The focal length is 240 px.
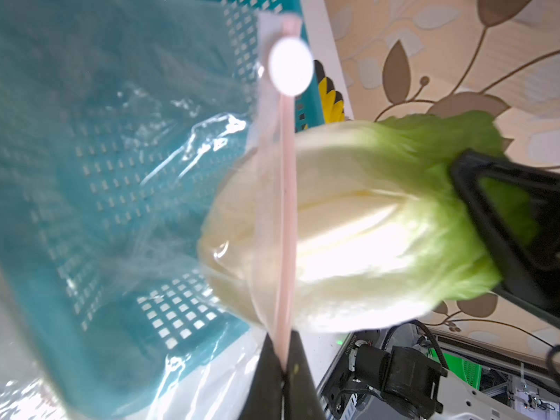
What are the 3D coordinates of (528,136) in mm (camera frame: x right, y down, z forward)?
(438, -121, 403)

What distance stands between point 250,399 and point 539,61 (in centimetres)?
57.7

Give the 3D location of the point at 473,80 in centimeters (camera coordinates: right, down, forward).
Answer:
(35.4, -22.1, 41.9)

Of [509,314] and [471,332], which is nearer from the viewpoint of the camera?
[509,314]

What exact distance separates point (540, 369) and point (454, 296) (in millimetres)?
687

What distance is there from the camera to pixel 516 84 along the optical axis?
38.6 cm

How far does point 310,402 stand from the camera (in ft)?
0.199

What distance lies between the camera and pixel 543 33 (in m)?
0.345

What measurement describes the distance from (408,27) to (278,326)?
22.63 inches

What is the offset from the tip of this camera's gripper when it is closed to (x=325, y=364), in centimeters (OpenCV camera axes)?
(8.0, 20.7, 32.0)

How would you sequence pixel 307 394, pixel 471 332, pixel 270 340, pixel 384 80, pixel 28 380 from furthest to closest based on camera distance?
pixel 471 332, pixel 384 80, pixel 28 380, pixel 270 340, pixel 307 394

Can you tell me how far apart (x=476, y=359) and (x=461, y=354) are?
0.032 m

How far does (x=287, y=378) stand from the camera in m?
0.069

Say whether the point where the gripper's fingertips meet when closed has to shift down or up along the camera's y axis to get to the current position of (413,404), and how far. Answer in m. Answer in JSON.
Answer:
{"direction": "down", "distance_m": 0.230}

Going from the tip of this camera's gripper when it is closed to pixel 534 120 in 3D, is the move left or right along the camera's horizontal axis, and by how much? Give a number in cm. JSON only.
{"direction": "right", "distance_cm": 43.3}

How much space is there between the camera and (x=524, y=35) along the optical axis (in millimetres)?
359

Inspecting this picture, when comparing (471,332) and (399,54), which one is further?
(471,332)

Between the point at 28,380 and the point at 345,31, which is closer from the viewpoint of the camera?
the point at 28,380

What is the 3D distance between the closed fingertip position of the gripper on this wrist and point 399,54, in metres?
0.570

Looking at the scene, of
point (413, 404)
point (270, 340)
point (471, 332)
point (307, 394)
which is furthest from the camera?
point (471, 332)

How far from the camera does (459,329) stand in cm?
64.0

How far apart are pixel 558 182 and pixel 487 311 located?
621 mm

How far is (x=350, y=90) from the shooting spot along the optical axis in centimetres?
56.7

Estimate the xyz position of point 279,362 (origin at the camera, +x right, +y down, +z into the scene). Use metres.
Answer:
(0.000, 0.046, 0.075)

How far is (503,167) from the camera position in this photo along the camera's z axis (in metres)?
0.137

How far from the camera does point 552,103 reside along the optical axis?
369mm

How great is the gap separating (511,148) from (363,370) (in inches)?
18.54
